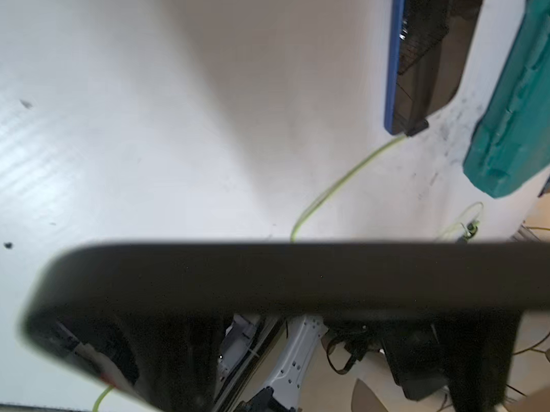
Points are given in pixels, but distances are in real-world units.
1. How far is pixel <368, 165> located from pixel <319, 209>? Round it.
About 5 cm.
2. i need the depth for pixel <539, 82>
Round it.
Approximately 24 cm.
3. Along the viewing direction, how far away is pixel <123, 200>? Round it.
I'd estimate 18 cm.
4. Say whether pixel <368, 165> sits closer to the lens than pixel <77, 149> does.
no
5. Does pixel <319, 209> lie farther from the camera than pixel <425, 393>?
yes
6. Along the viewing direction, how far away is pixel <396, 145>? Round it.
27 cm, roughly.
